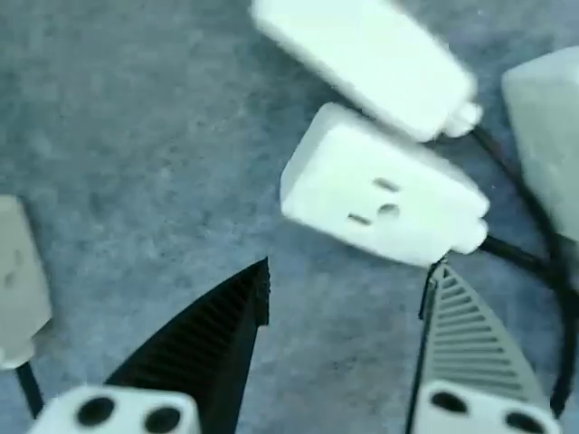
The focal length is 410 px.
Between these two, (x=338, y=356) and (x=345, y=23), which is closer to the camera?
(x=345, y=23)

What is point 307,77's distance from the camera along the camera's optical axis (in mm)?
116

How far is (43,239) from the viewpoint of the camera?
5.40 inches

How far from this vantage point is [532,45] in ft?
0.362

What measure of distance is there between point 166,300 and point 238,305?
0.045 metres

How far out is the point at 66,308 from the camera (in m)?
0.146

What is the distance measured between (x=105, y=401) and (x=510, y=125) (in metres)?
0.122

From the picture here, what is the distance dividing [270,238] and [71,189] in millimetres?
65

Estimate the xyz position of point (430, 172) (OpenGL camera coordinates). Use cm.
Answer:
(3.7, 1.2, -10.6)

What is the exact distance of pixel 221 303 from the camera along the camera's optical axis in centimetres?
10.7

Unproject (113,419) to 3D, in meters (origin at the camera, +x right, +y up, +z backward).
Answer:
(-0.030, -0.034, -0.070)

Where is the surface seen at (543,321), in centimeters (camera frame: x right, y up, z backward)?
(8.5, -3.5, -13.8)

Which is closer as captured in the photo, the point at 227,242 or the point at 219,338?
the point at 219,338

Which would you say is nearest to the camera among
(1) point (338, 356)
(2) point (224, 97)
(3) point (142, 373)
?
(3) point (142, 373)

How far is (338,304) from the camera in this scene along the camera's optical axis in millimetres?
140

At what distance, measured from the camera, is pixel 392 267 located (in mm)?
134

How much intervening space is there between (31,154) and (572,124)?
0.156 m

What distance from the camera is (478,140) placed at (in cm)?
12.0

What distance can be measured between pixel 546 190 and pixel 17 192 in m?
0.165

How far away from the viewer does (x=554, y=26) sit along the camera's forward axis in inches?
4.27

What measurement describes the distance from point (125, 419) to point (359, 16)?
93 mm

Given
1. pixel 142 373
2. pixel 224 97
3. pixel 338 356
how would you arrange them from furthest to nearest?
pixel 338 356 → pixel 224 97 → pixel 142 373
